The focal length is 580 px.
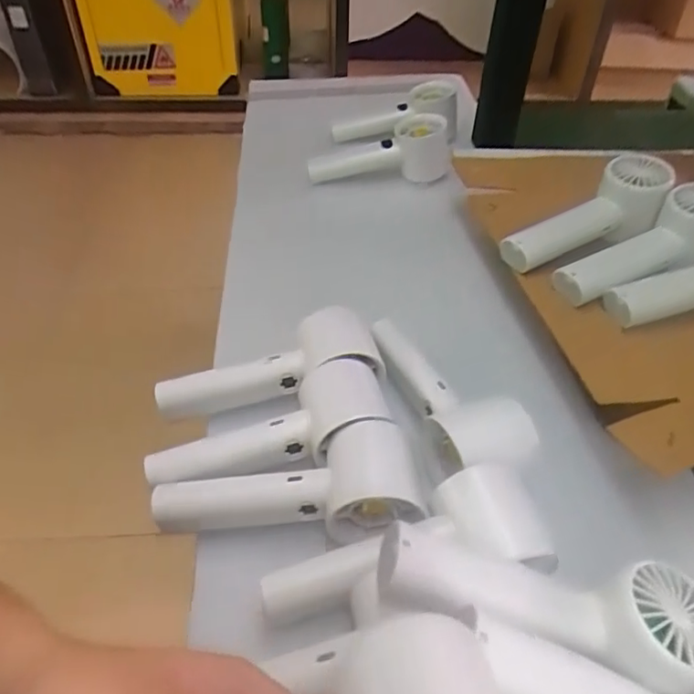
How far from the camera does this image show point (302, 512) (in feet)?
1.148

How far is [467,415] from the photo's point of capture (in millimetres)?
364

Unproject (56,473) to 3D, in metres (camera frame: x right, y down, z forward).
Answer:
(-1.123, 0.488, 2.233)

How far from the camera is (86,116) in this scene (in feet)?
7.079

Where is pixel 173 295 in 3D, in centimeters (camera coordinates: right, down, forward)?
(-56.6, -16.9, 189.2)

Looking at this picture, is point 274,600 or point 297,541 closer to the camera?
point 274,600

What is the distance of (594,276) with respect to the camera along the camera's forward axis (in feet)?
1.470

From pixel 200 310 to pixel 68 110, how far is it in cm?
94.3

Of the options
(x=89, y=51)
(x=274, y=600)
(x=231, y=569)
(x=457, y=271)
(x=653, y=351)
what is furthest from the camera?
(x=89, y=51)

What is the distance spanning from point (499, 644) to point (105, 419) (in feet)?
7.230

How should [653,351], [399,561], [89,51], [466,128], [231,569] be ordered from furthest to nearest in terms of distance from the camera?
[89,51] → [466,128] → [653,351] → [231,569] → [399,561]

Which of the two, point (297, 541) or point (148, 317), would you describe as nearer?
point (297, 541)

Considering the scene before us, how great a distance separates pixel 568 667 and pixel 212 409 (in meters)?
0.277

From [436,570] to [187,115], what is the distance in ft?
7.928

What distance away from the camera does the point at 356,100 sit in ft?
2.920

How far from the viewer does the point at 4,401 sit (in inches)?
85.19

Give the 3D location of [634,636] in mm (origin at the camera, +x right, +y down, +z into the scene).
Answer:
(129, 130, 259)

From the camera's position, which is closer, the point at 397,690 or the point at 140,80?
the point at 397,690

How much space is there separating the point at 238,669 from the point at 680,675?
19.1 centimetres

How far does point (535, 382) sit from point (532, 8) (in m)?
0.476

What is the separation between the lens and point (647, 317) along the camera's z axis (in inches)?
16.86

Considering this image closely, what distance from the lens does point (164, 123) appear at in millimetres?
2303

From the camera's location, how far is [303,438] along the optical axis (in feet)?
1.229
